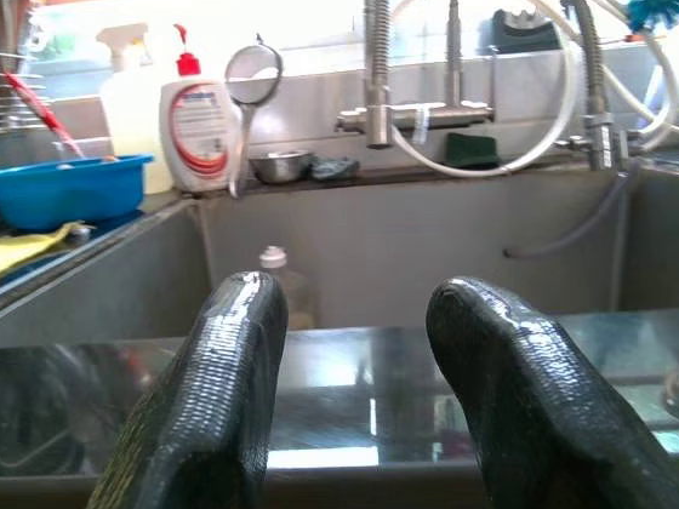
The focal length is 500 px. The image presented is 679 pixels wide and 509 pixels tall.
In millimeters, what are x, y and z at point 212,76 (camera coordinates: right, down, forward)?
(-148, -208, 574)

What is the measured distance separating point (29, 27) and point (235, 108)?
0.260 metres

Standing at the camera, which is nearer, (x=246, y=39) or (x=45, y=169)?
(x=45, y=169)

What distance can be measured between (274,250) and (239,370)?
478mm

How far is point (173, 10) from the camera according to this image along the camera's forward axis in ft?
2.004

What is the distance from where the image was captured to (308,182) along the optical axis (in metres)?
0.589

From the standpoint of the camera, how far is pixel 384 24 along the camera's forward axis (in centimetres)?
40.9

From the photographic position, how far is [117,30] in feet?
1.896

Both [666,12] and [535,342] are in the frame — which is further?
[666,12]

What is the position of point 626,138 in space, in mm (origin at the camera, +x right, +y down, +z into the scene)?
(264, -106, 452)

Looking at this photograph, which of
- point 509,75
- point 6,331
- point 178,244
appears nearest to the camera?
point 6,331

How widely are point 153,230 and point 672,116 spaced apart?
0.505 m

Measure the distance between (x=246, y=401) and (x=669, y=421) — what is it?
0.121m

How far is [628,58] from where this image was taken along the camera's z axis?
1.891 feet

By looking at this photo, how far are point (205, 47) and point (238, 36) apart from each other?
0.143 ft

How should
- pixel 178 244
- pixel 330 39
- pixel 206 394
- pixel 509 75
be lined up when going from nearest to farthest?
pixel 206 394 < pixel 178 244 < pixel 509 75 < pixel 330 39

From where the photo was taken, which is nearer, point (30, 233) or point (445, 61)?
point (30, 233)

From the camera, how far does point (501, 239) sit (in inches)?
23.25

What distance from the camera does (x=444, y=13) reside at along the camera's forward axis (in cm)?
57.4

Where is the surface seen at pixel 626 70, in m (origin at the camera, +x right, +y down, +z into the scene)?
(0.336, -0.215, 0.578)

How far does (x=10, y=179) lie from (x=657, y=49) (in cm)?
59.5

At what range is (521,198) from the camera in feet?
1.888

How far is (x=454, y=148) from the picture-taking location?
606 mm
